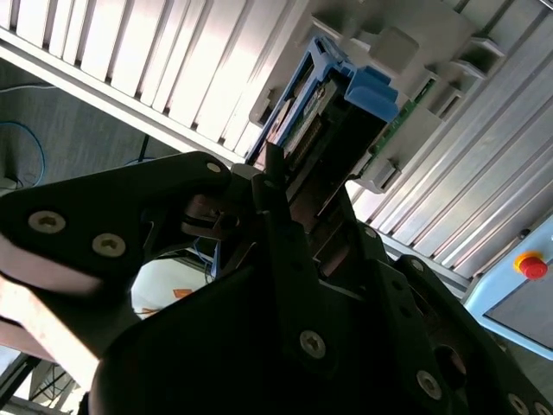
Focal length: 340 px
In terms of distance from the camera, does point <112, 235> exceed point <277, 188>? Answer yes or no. no
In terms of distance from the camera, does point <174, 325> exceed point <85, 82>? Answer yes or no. no
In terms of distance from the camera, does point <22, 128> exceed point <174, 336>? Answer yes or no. yes
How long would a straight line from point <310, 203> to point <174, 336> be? It's about 8.9 cm.
